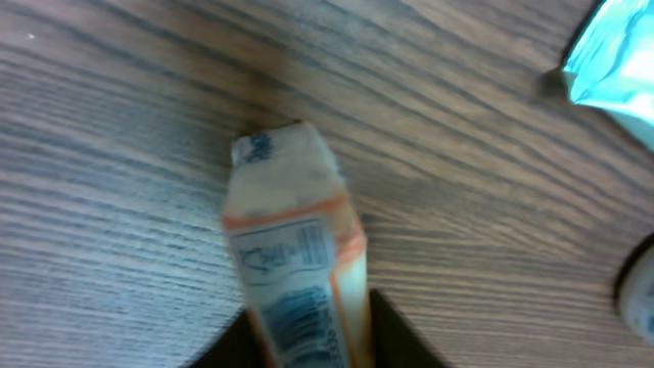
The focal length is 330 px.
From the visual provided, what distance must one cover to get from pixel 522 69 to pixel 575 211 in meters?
0.072

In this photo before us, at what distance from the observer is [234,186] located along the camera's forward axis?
0.238 ft

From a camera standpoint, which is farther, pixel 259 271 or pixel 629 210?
pixel 629 210

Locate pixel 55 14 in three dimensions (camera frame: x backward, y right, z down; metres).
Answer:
(-0.081, -0.067, -0.042)

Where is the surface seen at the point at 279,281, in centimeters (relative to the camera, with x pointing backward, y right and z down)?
(-6.1, -0.8, 1.8)

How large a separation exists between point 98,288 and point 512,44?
16.0 centimetres

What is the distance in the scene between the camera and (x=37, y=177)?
3.68 inches

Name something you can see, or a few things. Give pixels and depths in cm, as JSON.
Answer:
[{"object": "small orange-and-white packet", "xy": [291, 235], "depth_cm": 6.1}]

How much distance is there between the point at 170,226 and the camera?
0.351 feet

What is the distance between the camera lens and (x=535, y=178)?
131 mm

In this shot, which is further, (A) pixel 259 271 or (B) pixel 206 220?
(B) pixel 206 220

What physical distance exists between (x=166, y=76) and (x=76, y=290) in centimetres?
7.8

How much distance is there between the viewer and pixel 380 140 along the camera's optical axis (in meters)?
0.111

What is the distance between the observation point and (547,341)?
0.171m

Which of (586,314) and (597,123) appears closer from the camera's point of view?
(597,123)

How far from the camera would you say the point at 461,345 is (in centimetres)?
15.8

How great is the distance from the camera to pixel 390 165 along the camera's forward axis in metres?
0.116
